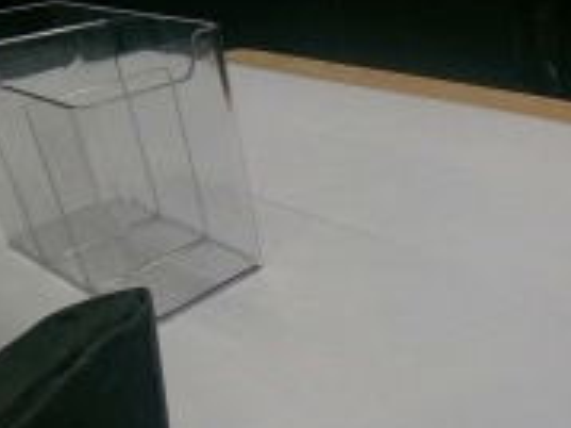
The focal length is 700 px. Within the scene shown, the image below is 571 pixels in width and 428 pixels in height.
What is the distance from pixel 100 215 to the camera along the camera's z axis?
26.2cm

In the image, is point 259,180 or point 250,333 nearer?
point 250,333

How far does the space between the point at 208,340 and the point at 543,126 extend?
0.27 meters

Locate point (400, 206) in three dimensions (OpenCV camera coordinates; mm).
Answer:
(58, -4, 349)

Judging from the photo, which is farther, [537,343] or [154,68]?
[154,68]

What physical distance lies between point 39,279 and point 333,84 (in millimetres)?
306

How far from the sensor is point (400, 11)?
1704 mm

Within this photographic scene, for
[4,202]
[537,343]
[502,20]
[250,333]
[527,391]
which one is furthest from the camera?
[502,20]

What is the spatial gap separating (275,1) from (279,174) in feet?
3.89

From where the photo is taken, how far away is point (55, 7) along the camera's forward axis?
355 millimetres

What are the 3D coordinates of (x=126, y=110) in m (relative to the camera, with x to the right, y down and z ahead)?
(-0.051, -0.034, 0.252)

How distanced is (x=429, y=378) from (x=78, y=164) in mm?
140

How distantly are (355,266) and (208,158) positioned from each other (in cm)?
7.6

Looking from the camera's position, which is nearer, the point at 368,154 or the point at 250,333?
the point at 250,333

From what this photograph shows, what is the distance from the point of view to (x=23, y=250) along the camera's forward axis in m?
0.35

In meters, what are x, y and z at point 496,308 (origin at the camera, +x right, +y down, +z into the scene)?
(0.081, 0.036, 0.257)

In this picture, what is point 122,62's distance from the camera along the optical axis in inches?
12.99

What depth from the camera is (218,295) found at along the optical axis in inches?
11.64

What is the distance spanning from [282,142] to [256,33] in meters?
1.08

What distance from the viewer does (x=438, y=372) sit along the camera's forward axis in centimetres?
22.8

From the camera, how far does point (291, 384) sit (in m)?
0.24

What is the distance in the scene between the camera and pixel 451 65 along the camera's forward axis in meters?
1.72

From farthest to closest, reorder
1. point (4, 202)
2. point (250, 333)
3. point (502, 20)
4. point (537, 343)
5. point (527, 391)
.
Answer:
point (502, 20)
point (4, 202)
point (250, 333)
point (537, 343)
point (527, 391)
